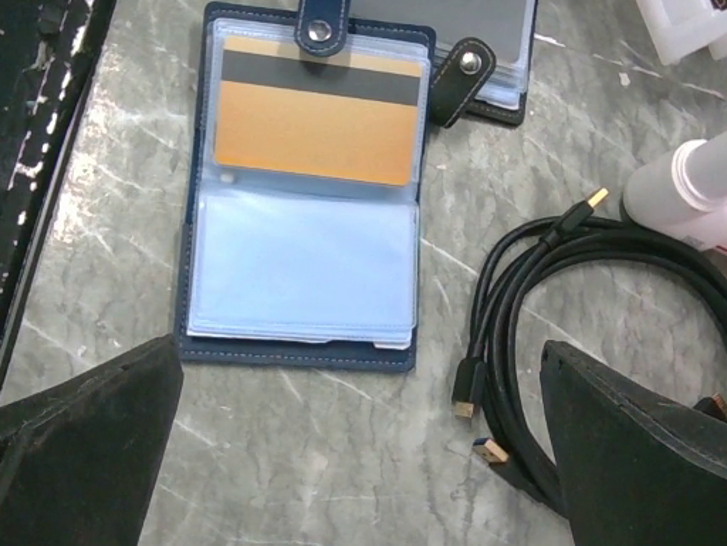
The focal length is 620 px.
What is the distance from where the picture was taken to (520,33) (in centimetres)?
30.1

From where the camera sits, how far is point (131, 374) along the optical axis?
0.123 meters

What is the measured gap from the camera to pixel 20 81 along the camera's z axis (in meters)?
0.267

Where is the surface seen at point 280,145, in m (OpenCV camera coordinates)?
(-0.036, -0.055, 0.268)

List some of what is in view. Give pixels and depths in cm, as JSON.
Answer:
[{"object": "card holder", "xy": [361, 357], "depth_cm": 27.0}]

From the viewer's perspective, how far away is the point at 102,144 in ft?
0.887

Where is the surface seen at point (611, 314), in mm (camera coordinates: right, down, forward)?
(124, 21, 303)

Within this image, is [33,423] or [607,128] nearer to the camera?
[33,423]

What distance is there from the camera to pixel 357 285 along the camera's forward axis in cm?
26.6

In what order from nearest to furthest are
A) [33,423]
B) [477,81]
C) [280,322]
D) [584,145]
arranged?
[33,423]
[280,322]
[477,81]
[584,145]

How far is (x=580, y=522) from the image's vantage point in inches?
4.69

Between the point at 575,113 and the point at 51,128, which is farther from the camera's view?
the point at 575,113

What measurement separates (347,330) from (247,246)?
5.5 cm

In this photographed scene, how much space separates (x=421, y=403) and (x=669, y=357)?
132 mm

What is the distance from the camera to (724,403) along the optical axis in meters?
0.303

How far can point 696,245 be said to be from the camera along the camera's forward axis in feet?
0.985

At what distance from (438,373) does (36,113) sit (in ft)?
0.686
